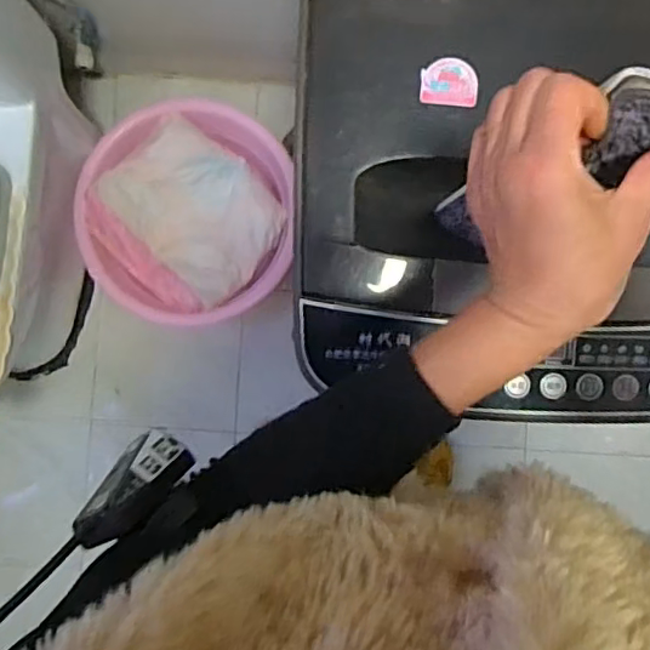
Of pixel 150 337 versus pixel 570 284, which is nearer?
pixel 570 284

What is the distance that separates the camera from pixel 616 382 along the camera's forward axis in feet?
2.003

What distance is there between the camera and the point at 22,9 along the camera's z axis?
0.950 metres

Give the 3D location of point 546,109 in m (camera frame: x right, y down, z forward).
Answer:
(0.102, -0.099, 0.313)

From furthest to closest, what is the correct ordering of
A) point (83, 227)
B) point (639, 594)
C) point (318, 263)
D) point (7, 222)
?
point (83, 227) → point (7, 222) → point (318, 263) → point (639, 594)

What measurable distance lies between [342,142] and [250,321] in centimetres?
85.3

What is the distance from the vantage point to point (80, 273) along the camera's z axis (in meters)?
1.340

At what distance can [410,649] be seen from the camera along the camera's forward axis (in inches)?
9.85

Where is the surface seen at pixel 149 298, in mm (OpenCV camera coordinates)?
(-350, -52, 1363)

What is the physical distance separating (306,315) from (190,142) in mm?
824

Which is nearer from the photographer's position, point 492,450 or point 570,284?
point 570,284

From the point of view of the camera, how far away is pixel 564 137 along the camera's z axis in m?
0.305

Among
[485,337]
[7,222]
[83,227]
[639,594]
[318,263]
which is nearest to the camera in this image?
[639,594]

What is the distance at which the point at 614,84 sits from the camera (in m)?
0.319

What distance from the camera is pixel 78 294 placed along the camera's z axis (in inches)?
53.61

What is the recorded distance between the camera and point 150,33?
1286 mm

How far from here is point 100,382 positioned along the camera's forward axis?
1.407 metres

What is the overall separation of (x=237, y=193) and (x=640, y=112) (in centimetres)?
108.9

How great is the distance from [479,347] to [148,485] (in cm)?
18.2

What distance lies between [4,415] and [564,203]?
52.68 inches

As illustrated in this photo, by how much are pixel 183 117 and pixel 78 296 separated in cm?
41.1

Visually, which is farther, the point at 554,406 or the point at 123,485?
the point at 554,406

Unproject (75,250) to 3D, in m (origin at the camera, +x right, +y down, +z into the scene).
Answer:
(-0.476, -0.143, 1.305)
